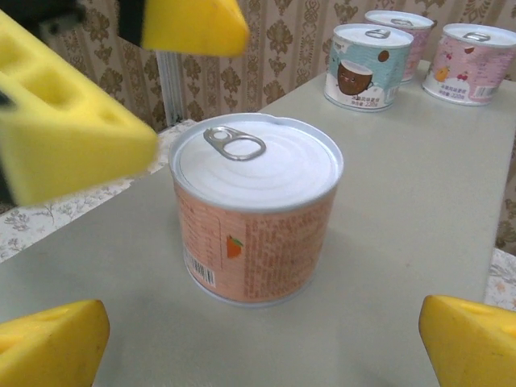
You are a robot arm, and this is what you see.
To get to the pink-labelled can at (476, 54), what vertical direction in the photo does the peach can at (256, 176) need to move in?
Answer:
Up.
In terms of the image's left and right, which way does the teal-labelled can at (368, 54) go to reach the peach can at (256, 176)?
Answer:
Left.
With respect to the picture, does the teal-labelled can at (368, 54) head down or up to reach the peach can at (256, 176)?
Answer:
Down.
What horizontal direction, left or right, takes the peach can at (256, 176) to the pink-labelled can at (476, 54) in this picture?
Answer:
Right.
